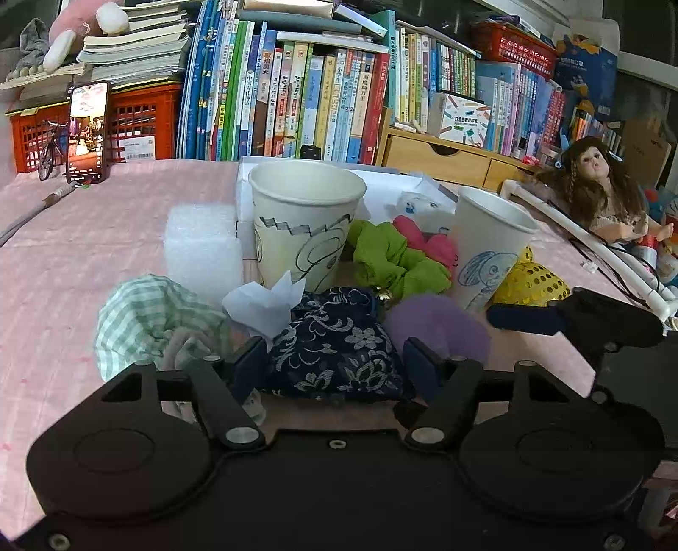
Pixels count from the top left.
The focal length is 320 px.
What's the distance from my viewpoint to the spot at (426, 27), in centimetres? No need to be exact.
I'd say 48 centimetres.
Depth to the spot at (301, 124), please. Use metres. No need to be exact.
Depth: 0.54 metres.
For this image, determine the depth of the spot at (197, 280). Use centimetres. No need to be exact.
It's about 17 centimetres away.
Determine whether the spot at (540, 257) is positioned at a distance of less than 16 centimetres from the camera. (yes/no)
no
